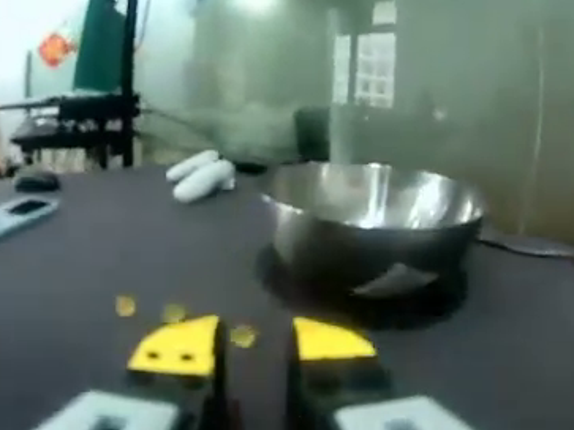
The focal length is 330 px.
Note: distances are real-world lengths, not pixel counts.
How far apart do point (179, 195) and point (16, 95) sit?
394.7 cm

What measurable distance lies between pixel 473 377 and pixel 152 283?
0.261 meters

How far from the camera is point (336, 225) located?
0.631ft

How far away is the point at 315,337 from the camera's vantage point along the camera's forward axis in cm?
10.4

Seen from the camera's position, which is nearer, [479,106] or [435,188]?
[435,188]

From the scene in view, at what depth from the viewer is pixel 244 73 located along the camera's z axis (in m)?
0.849

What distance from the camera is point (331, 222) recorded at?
0.193 metres

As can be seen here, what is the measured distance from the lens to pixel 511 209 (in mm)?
425

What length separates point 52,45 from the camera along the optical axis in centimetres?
279.0

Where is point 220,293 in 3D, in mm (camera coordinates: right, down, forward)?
(-54, 67, 270)

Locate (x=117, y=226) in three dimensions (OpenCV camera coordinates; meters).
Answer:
(-0.209, 0.020, 0.375)

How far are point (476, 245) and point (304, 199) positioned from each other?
0.236 m

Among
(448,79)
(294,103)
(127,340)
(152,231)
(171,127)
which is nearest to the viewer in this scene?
(127,340)

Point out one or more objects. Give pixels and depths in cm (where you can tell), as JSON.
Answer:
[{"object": "dark grey tabletop", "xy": [560, 340]}, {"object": "shiny stainless steel bowl", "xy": [372, 209], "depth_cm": 34.5}]

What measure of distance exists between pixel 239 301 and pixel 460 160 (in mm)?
413

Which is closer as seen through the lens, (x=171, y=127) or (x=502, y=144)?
(x=502, y=144)

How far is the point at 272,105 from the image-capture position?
79.9 cm

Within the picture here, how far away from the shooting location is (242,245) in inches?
14.30
